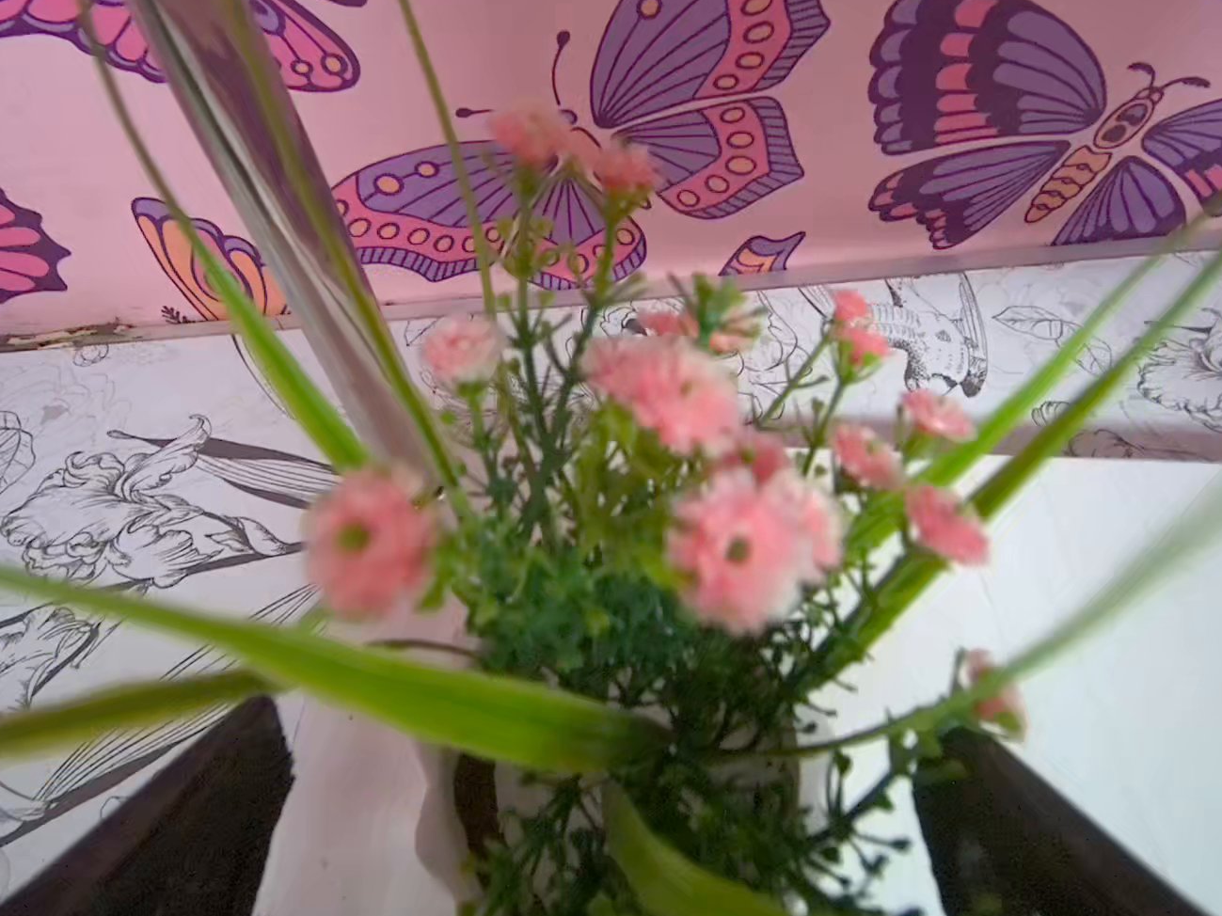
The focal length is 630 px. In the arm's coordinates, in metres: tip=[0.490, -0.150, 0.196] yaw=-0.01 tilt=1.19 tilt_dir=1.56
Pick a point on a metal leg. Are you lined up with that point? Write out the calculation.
Metal leg: pixel (238, 147)
Spot straight below the gripper: (598, 873)
Gap right in the image: about -0.077 m
Gap up in the image: about 0.096 m
Image right, in the arm's axes = (cos(yaw), sin(yaw)) = (cos(-0.01), sin(-0.01)) = (1.000, -0.010)
Image up, in the arm's axes = (-sin(yaw), cos(yaw)) = (0.010, 1.000)
Move = gap right * image right + gap up * image up = -0.077 * (1.000, -0.010) + 0.096 * (0.010, 1.000) = (-0.076, 0.097) m
Target = tip + move = (0.490, -0.150) + (-0.076, 0.097) = (0.414, -0.053) m
Length of the move = sqrt((-0.076)^2 + 0.097^2) = 0.123 m
Lined up (within 0.02 m)? 0.123 >= 0.02, so no
